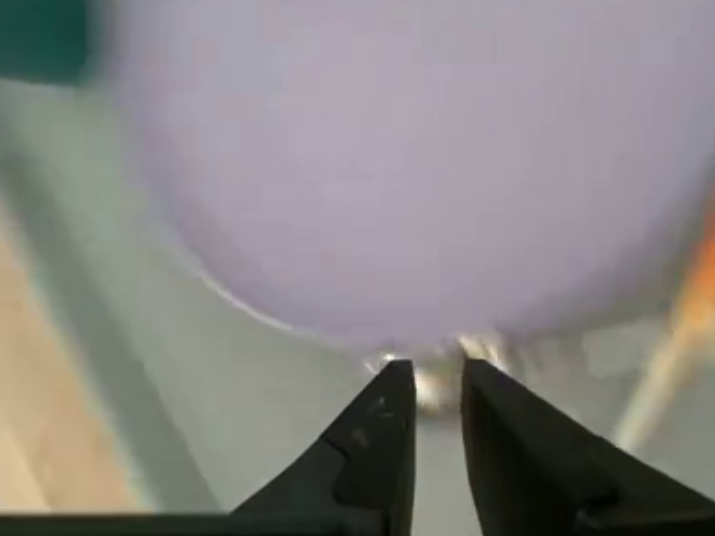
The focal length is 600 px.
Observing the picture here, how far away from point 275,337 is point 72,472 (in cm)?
14.0

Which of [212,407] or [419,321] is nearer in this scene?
[419,321]

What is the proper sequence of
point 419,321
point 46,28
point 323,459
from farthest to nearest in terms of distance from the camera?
point 46,28
point 419,321
point 323,459

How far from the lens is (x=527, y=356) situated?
0.686 feet

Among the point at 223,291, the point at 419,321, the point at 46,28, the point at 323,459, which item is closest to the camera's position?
the point at 323,459

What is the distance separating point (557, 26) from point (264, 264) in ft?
0.45

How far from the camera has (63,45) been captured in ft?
0.97

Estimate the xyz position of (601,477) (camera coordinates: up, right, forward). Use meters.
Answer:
(-0.022, 0.025, 0.060)

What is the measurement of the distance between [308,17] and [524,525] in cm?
22.5

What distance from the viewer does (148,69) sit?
275 mm

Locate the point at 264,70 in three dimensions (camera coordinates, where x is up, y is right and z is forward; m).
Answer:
(0.083, -0.039, 0.255)

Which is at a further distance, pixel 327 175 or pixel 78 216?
pixel 78 216

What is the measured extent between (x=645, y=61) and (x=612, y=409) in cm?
11.4

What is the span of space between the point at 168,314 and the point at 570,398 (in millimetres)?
179

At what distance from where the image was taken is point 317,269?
233 mm

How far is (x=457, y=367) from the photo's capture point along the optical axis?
0.693 ft

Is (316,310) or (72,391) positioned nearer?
(316,310)

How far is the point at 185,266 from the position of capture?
274mm

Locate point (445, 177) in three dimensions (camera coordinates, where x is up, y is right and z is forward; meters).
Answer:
(0.033, 0.032, 0.217)

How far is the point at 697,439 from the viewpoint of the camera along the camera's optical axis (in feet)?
0.61

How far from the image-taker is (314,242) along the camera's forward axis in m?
0.24

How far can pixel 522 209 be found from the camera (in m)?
0.20

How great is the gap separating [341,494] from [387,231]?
171 mm
